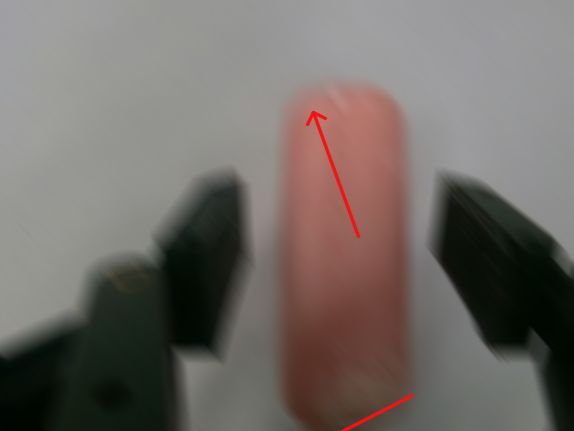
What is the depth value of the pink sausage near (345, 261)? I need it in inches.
Roughly 3.2 inches.
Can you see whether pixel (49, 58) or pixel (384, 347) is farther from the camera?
Probably pixel (49, 58).
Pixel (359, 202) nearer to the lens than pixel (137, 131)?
Yes.
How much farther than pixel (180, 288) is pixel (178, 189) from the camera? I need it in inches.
Pixel (178, 189) is 2.5 inches farther back.
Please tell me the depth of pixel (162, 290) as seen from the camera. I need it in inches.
Its depth is about 2.8 inches.
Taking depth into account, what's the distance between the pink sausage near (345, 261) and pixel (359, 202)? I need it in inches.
Estimated: 0.5 inches.
